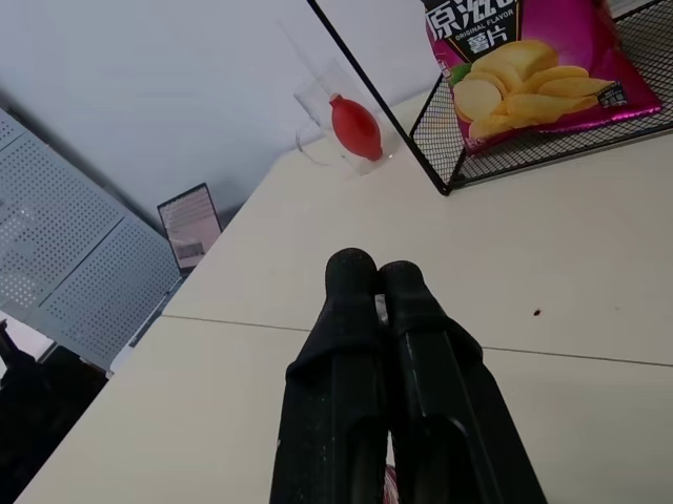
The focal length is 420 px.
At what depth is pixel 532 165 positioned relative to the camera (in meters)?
0.32

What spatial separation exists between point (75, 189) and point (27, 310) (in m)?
0.40

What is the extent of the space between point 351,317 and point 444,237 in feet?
0.89

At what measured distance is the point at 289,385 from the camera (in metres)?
0.07

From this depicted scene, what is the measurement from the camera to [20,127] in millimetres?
1231

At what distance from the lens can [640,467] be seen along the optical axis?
0.517 ft

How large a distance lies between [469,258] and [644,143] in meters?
0.13

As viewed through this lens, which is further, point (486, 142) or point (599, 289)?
point (486, 142)

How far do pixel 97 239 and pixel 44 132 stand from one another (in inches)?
14.44

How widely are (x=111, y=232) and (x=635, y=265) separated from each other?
4.853 ft

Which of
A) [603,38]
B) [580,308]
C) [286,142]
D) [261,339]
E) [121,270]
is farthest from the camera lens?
[121,270]

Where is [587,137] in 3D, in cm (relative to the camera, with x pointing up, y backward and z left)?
(8.3, -29.4, -18.3)

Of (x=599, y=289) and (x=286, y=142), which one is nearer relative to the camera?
(x=599, y=289)

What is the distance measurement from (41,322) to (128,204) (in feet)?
1.53

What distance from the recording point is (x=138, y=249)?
1.44 m

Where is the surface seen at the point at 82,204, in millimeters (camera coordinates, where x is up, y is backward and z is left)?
(160, -1334, 809)

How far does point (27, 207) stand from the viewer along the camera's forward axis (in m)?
1.24

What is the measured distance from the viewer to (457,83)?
0.31m

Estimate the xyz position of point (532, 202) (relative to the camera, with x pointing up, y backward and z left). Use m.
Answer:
(0.036, -0.293, -0.143)

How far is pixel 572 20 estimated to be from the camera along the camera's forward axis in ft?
0.81

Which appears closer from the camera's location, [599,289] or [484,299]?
[599,289]

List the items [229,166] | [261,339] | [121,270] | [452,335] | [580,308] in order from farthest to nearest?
1. [121,270]
2. [229,166]
3. [261,339]
4. [580,308]
5. [452,335]

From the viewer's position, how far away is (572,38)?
252mm
